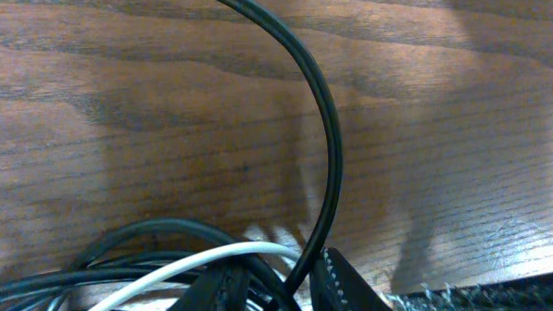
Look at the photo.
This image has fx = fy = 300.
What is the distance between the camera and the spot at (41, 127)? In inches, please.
3.6 in.

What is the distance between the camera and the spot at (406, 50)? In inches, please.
4.5 in.

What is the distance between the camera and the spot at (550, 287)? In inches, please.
3.4 in.

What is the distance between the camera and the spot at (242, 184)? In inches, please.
4.2 in.

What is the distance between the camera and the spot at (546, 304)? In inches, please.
3.3 in.

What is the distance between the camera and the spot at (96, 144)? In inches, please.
3.7 in.

